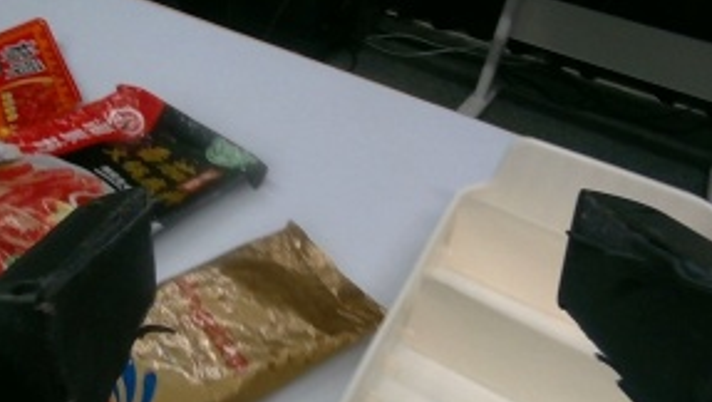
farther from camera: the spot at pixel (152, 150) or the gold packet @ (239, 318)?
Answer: the spot at pixel (152, 150)
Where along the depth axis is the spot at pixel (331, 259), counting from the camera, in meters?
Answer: 0.365 meters
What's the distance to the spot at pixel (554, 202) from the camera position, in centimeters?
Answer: 34.9 centimeters
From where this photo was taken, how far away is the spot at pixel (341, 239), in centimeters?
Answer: 38.0 centimeters
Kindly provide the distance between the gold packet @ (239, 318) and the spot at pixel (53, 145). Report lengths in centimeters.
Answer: 20.1 centimeters
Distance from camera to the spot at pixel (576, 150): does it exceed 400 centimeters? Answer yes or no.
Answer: no
